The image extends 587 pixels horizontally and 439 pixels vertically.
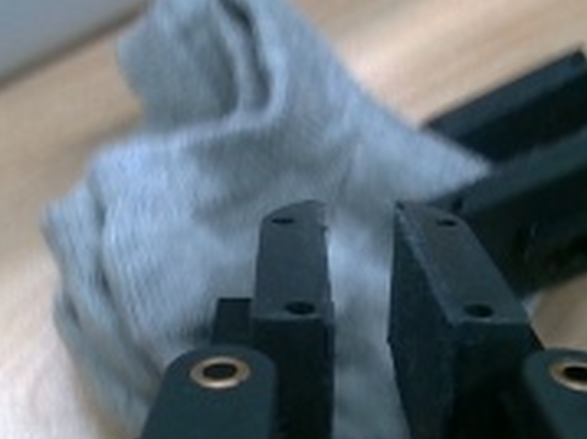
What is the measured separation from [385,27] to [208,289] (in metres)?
0.121

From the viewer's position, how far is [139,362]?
9.5 cm

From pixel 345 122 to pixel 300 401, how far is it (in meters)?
0.050

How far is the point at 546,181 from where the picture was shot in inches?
4.39

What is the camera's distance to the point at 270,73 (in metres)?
0.103

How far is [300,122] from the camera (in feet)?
0.340

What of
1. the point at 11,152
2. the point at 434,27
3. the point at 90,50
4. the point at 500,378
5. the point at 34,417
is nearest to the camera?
the point at 500,378

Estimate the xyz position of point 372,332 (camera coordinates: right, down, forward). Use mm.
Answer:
(11, 17, 104)

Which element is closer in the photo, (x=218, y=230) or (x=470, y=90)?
(x=218, y=230)

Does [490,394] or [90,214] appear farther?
[90,214]

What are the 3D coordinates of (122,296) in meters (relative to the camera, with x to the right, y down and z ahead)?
(-0.022, 0.010, 0.092)

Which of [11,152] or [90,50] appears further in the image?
[90,50]

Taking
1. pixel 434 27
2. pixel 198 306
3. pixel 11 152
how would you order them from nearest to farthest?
pixel 198 306 → pixel 11 152 → pixel 434 27

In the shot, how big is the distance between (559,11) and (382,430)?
153 millimetres

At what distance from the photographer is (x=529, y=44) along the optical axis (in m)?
0.195

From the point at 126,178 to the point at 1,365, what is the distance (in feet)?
0.157

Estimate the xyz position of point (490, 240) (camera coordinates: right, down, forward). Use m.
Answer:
(0.031, 0.003, 0.113)

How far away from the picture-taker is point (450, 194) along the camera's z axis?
0.112 m

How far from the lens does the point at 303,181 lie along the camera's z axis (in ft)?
0.349

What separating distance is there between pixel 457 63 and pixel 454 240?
113 millimetres

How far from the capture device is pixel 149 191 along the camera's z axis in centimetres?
9.6

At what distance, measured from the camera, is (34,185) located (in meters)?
0.146
